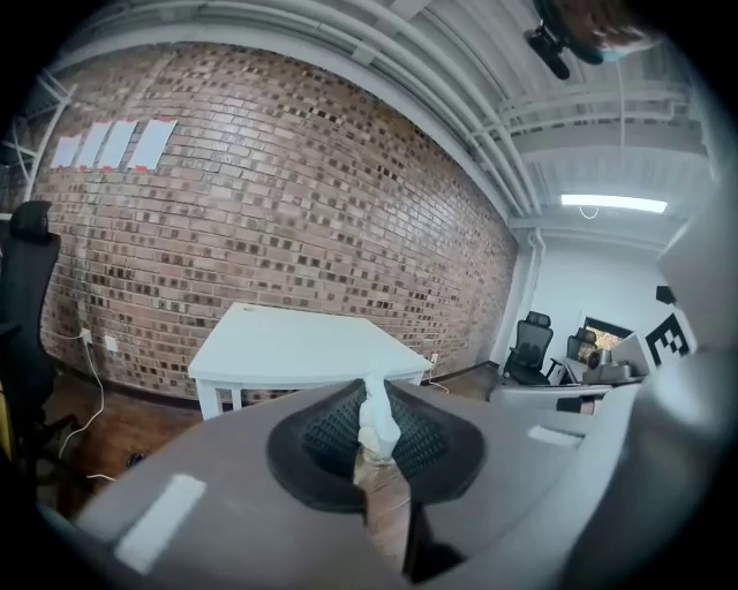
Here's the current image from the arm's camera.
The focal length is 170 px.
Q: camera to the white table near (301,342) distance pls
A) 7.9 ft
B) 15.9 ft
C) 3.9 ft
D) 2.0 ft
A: D) 2.0 ft
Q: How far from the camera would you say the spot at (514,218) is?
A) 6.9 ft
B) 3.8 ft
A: A) 6.9 ft
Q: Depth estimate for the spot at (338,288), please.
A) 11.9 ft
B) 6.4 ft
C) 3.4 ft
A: C) 3.4 ft
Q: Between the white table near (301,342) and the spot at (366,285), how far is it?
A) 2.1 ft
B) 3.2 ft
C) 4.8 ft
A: A) 2.1 ft
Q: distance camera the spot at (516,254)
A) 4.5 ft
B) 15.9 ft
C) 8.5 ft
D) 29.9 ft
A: C) 8.5 ft
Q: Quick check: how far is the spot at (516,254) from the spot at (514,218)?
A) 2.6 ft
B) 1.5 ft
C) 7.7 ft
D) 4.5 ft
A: A) 2.6 ft
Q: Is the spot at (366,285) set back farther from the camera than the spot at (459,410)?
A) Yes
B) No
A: A) Yes
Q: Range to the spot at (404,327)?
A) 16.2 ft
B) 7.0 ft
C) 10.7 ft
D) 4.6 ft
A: D) 4.6 ft
